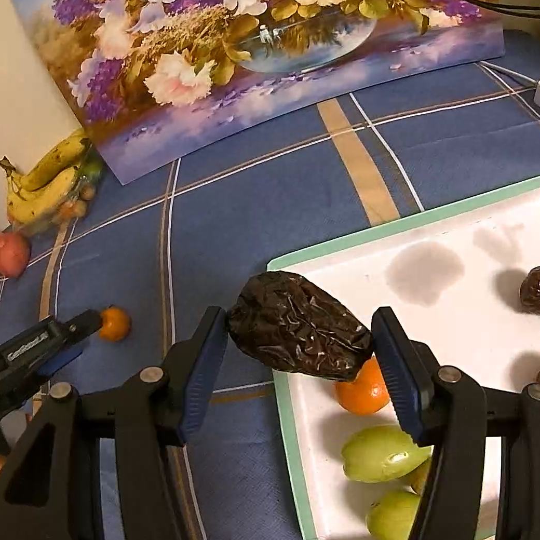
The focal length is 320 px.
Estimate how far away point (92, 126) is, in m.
0.34
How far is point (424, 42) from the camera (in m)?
0.32
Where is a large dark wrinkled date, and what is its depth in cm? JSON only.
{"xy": [285, 321], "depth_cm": 10.4}
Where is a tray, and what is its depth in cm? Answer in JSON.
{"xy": [449, 267], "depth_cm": 21.9}
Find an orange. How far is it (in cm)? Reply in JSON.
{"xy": [115, 328], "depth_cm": 25.2}
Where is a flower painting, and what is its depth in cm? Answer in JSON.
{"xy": [187, 12], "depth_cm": 27.3}
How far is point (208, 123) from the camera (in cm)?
36.9
